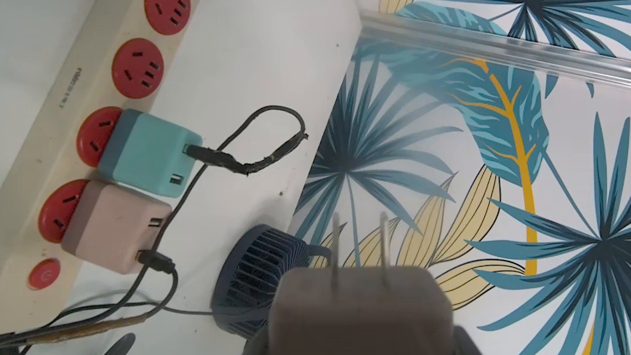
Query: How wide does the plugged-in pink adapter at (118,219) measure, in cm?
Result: About 4.8 cm
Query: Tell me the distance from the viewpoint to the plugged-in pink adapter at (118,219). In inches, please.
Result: About 8.4 in
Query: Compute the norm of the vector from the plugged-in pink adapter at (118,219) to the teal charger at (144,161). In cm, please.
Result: About 3.3 cm
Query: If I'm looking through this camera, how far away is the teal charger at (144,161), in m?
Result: About 0.223 m
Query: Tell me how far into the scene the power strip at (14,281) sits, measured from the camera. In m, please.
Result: About 0.203 m
